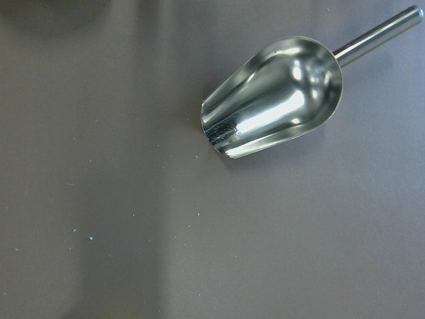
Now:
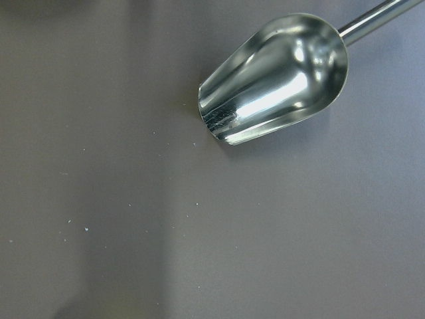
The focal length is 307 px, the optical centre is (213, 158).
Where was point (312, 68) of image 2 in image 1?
[309, 86]
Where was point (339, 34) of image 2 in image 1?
[334, 56]
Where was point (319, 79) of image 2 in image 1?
[315, 97]
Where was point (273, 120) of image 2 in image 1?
[271, 135]
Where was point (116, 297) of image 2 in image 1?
[119, 304]
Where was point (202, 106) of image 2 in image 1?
[204, 121]
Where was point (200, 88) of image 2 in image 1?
[203, 104]
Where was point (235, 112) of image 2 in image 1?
[235, 127]
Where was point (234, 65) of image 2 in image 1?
[235, 83]
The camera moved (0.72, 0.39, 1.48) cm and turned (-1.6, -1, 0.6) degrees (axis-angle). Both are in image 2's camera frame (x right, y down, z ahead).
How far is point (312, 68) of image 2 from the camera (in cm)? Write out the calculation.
In image 1: (309, 86)
Lens distortion: small
Without the rotation = (309, 86) rotated by (1.6, 1, -0.6) degrees = (315, 75)
Shift in y = 75 − 68 = 7 px, too small to triangulate
Depth by eye ≈ 29.9 cm
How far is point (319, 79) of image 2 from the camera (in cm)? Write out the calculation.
In image 1: (315, 97)
Lens distortion: small
Without the rotation = (315, 97) rotated by (1.6, 1, -0.6) degrees = (321, 87)
Shift in y = 87 − 79 = 8 px, too small to triangulate
Depth by eye ≈ 29.9 cm
